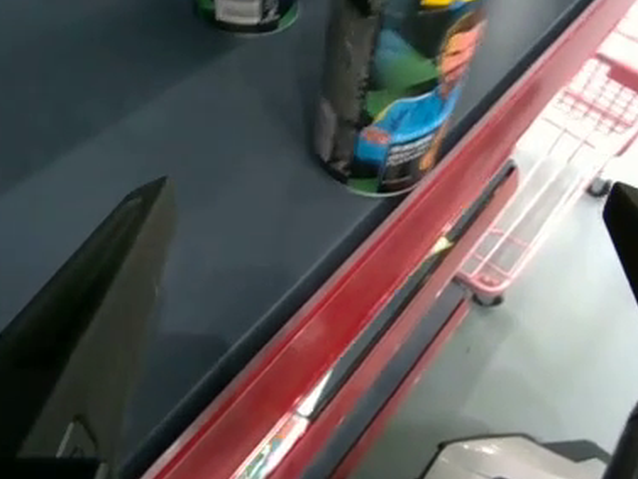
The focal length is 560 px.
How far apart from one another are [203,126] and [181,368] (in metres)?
0.132

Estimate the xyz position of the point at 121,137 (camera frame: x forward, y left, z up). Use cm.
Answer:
(28.9, 10.2, 5.2)

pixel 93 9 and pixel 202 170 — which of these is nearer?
pixel 202 170

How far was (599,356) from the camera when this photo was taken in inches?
49.46

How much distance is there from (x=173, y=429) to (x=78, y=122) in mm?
168

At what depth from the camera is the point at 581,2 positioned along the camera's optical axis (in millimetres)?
392

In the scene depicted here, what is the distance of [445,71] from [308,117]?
10.6 centimetres

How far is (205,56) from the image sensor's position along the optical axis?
0.326 metres

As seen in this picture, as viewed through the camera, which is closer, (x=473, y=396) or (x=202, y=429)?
(x=202, y=429)

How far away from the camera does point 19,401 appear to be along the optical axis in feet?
0.244

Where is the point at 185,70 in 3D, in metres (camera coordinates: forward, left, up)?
(0.319, 0.076, 0.097)

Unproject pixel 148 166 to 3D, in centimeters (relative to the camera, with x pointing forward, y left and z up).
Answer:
(28.1, 8.5, 3.6)

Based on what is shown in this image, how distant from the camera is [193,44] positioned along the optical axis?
1.084ft

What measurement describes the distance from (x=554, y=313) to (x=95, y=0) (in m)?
1.225

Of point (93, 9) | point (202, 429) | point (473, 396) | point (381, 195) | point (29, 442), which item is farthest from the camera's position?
point (473, 396)

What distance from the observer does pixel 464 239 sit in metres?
0.779

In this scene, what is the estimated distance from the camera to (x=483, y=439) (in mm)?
935

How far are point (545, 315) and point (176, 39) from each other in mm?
1183

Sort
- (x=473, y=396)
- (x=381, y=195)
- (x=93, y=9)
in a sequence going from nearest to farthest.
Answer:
(x=381, y=195), (x=93, y=9), (x=473, y=396)

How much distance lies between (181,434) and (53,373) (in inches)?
5.78

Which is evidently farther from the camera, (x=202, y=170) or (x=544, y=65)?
(x=544, y=65)

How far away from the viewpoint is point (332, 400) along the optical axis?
2.084 feet

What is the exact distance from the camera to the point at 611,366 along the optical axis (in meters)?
1.247
